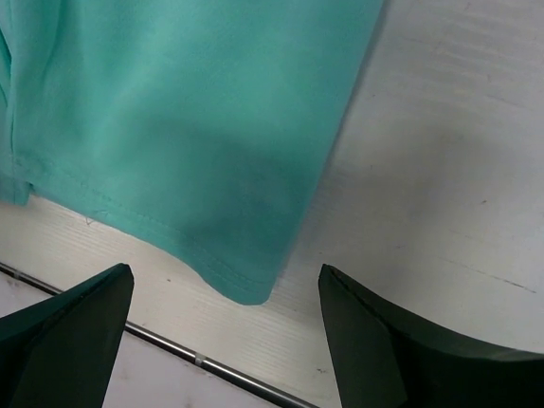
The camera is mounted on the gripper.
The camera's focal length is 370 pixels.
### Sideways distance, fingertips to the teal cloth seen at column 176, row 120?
Roughly 21mm left.

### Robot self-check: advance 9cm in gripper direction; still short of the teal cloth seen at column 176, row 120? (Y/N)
N.

